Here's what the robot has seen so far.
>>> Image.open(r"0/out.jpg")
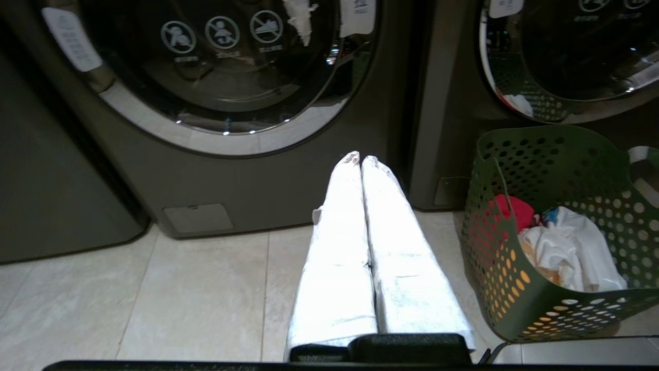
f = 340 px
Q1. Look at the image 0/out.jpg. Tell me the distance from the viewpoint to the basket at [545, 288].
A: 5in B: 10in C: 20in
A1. C

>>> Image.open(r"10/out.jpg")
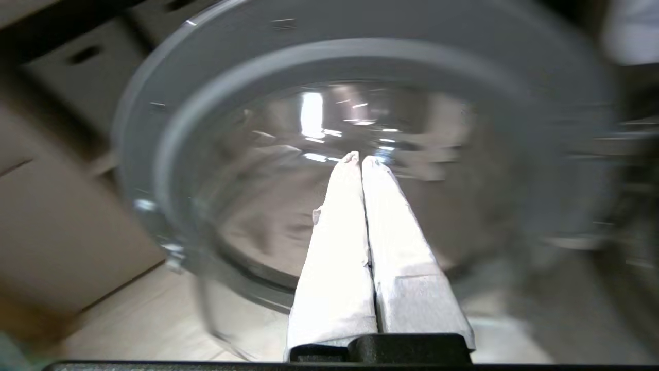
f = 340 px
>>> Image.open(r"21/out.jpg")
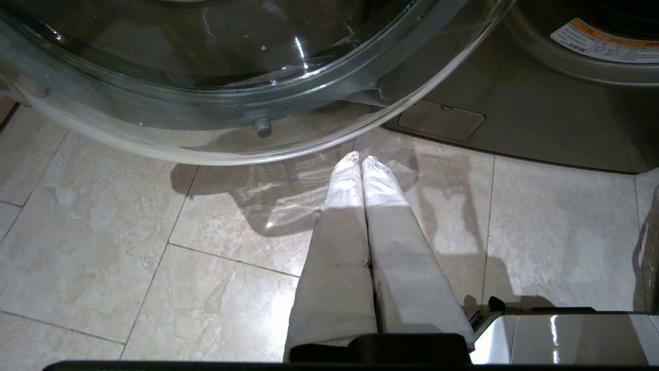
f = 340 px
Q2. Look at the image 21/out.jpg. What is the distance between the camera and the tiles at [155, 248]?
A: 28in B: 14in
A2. A

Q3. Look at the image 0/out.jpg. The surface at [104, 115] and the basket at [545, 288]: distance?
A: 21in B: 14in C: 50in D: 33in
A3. D

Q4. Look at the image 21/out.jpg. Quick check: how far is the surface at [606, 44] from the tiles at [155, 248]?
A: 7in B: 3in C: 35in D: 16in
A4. C

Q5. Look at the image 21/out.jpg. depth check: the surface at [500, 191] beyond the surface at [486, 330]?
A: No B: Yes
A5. B

